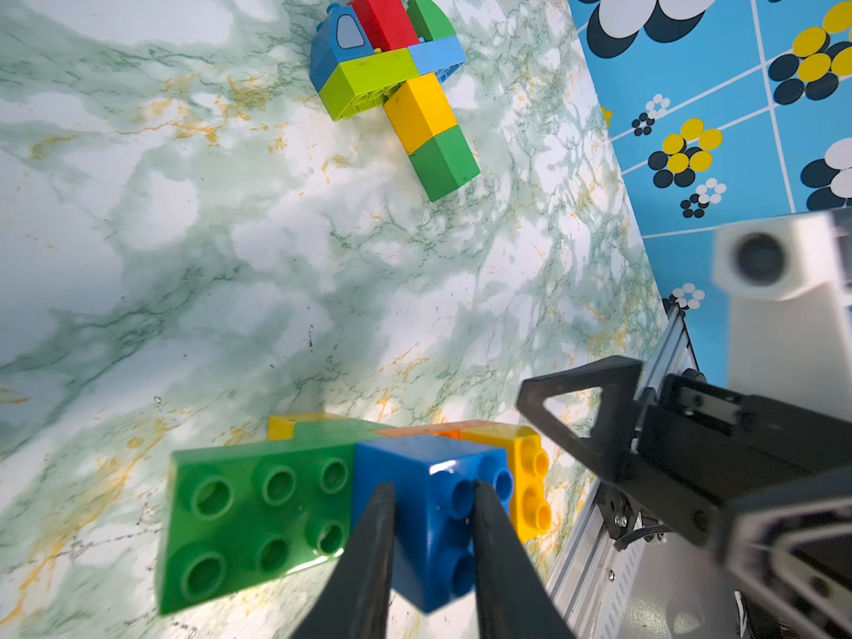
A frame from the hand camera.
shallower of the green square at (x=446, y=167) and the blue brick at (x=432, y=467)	The blue brick
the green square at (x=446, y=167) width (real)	43 mm
